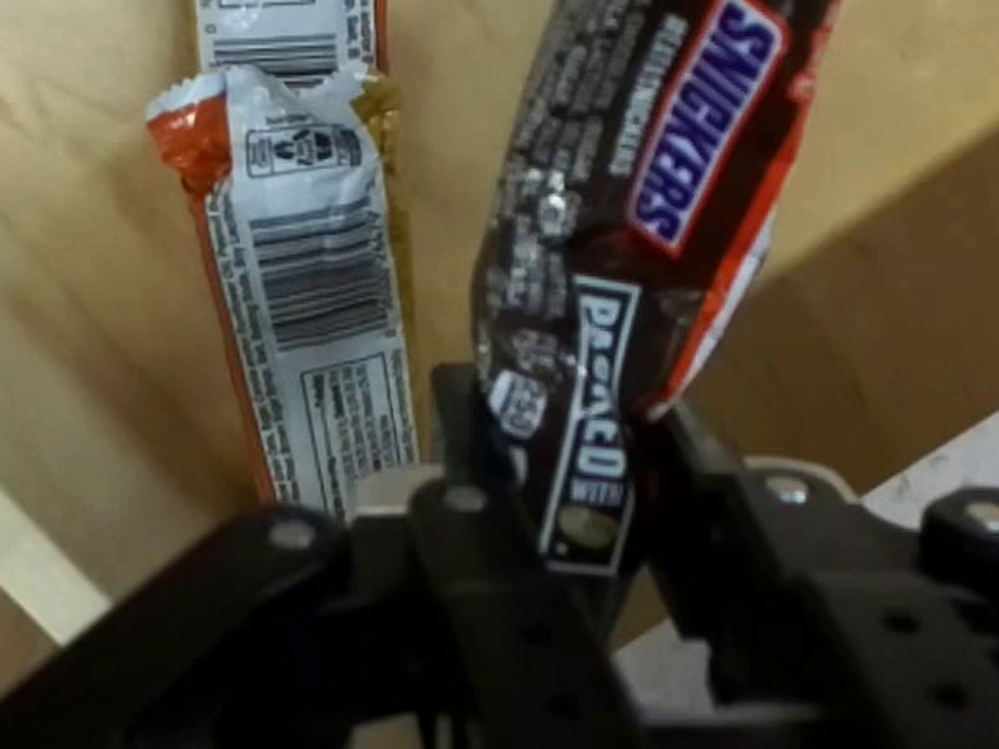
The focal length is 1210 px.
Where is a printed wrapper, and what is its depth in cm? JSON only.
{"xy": [692, 19], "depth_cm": 12.6}
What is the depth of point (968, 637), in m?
0.094
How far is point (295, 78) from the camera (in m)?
0.243
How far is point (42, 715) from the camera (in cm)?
9.5
